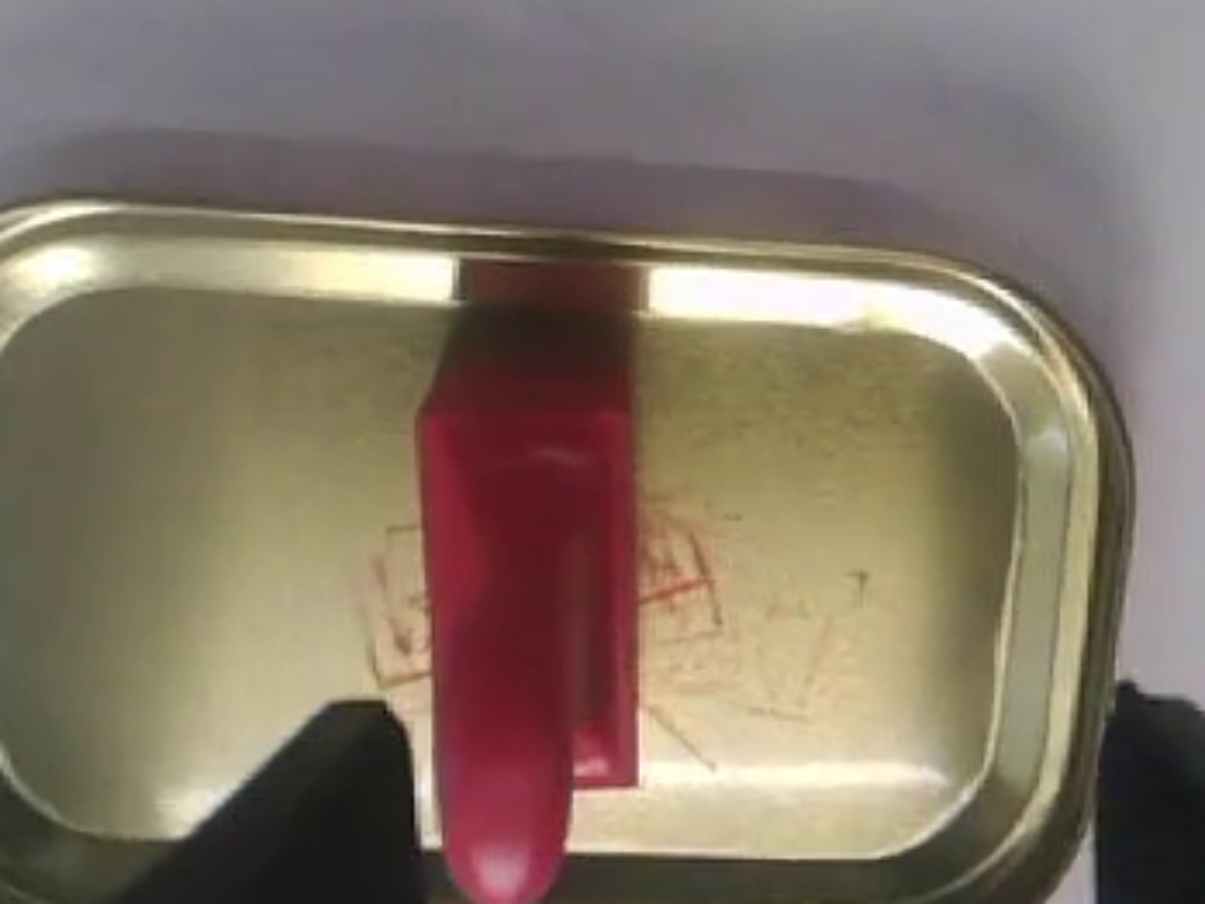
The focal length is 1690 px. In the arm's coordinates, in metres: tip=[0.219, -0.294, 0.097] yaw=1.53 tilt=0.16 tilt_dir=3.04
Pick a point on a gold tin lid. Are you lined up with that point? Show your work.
Gold tin lid: at (126, 429)
Going straight down, the gripper lands at: (744, 524)
Error right in the image ≈ -0.068 m
Error up in the image ≈ 0.011 m
Image right, in the arm's axes = (cos(yaw), sin(yaw)) = (cos(1.53), sin(1.53)) = (0.041, 0.999)
Image up, in the arm's axes = (-sin(yaw), cos(yaw)) = (-0.999, 0.041)
Move = error right × image right + error up × image up = -0.068 × (0.041, 0.999) + 0.011 × (-0.999, 0.041) = (-0.014, -0.067) m
New position = tip + move = (0.219, -0.294) + (-0.014, -0.067) = (0.205, -0.361) m
Length of the move = √((-0.014)² + (-0.067)²) = 0.068 m
Lined up (within 0.02 m)? 0.068 ≥ 0.02, so no
